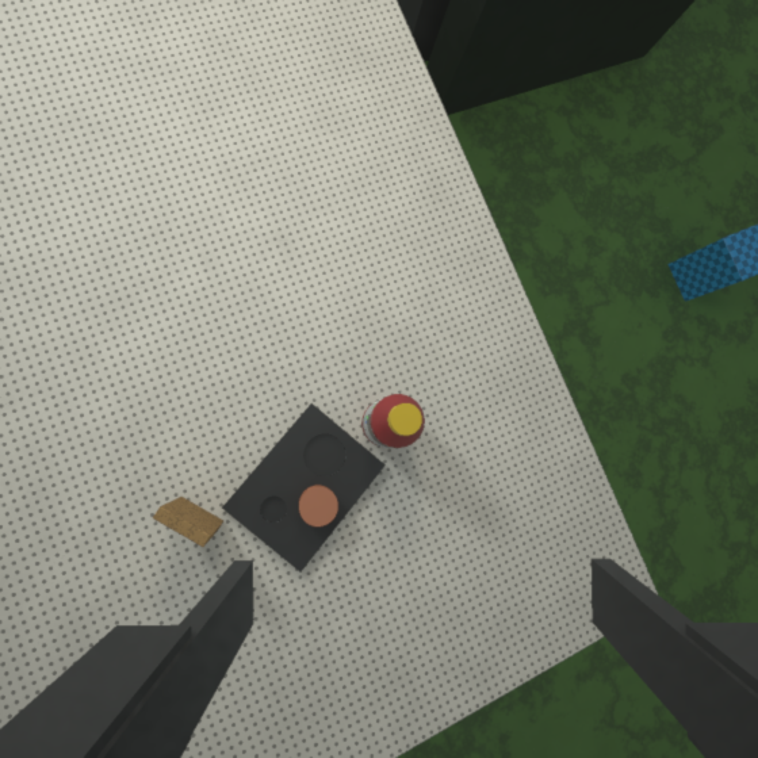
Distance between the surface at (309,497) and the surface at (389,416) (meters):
0.130
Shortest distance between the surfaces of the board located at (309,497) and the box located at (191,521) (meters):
0.010
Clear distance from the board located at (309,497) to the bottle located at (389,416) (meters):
0.010
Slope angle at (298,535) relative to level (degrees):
0
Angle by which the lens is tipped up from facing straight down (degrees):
12
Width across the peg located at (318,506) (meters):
0.040
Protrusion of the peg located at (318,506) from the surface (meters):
0.022
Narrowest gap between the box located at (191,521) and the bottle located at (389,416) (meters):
0.177
